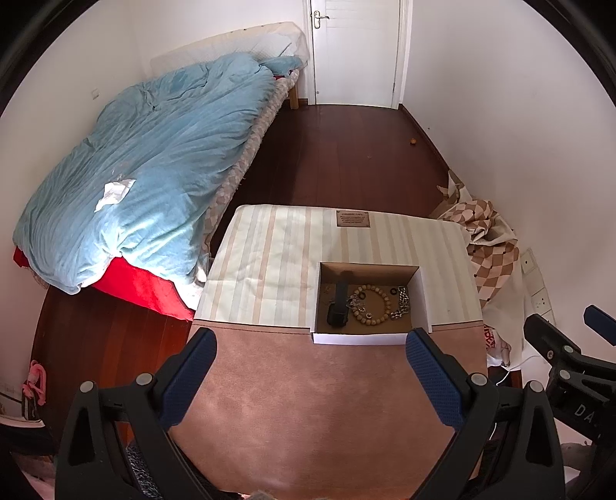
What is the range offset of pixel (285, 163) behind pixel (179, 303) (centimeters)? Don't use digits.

eighty-five centimetres

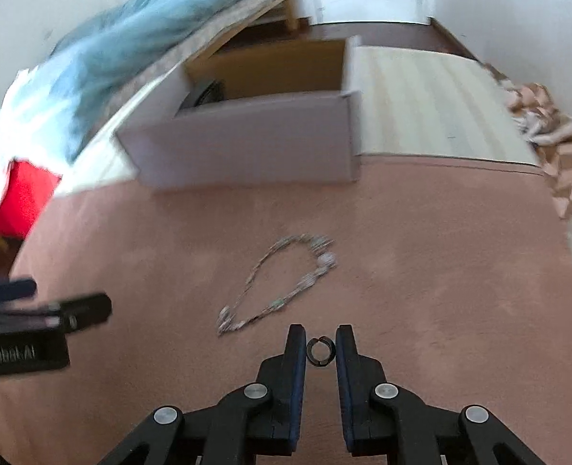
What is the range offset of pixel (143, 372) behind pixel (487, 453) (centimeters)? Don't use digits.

eleven centimetres

